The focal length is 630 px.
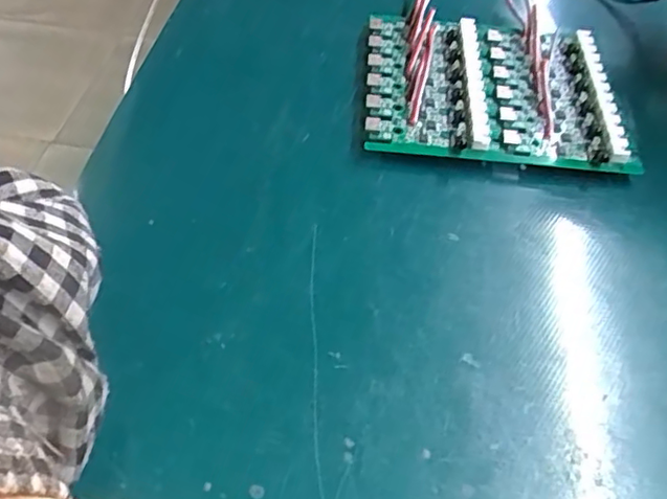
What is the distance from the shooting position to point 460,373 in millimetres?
224

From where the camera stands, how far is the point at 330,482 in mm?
199

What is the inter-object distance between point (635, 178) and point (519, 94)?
2.64 inches

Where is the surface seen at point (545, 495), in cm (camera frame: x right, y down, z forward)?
(6.7, 7.8, 20.1)

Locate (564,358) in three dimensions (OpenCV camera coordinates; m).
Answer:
(0.084, 0.040, 0.230)

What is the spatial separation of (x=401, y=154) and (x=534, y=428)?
0.425 ft

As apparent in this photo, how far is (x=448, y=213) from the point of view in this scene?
269mm

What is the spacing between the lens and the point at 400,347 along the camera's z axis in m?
0.230

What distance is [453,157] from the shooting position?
11.09 inches

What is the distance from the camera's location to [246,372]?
0.729ft

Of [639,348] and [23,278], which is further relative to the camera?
[639,348]

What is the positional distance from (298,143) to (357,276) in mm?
78

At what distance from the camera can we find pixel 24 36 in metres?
1.438

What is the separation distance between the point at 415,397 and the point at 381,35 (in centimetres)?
19.5

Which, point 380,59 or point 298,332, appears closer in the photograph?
point 298,332

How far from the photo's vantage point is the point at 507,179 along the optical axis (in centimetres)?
28.3

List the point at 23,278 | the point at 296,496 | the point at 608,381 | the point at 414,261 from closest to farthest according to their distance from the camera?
the point at 23,278
the point at 296,496
the point at 608,381
the point at 414,261

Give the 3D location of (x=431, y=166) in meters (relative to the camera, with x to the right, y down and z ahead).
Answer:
(0.044, -0.037, 0.281)

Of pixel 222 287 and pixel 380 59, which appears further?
pixel 380 59

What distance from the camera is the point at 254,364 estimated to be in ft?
0.734

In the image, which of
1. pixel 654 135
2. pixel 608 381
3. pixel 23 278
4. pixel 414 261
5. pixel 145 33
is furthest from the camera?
pixel 145 33

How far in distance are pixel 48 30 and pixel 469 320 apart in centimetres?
144.9

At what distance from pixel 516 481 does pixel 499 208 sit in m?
0.117
